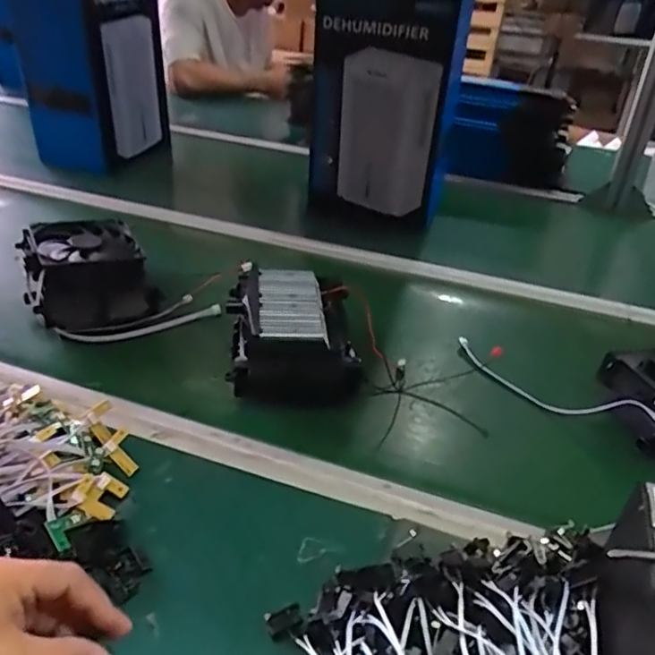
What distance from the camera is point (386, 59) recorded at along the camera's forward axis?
0.951m

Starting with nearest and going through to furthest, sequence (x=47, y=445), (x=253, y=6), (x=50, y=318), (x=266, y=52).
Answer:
(x=47, y=445), (x=50, y=318), (x=253, y=6), (x=266, y=52)

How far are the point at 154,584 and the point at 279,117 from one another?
1854 mm

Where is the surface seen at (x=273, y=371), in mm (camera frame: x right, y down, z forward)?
(-59, 48, 664)

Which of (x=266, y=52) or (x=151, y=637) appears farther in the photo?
(x=266, y=52)

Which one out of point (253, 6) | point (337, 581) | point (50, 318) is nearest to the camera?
point (337, 581)

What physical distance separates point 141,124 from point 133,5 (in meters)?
0.222

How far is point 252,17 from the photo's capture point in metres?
2.024

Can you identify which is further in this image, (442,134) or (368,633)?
(442,134)

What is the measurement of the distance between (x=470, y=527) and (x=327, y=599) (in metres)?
0.153

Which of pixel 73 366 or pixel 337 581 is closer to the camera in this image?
pixel 337 581

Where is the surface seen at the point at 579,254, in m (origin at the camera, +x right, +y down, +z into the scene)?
(0.518, -0.150, 1.260)

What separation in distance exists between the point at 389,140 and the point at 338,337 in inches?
19.49

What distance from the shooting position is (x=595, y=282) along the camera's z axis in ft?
4.220

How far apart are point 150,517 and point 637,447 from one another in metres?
0.483

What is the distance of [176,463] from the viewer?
582mm

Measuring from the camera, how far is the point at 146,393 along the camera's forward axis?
0.715 m

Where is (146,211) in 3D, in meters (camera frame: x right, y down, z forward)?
(-0.311, -0.199, 1.051)

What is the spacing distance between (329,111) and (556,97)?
48.6 cm

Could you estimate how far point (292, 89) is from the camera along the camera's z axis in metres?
1.592

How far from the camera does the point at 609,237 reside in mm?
1240

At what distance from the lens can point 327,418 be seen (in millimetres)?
671

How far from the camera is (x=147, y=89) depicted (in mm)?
1264
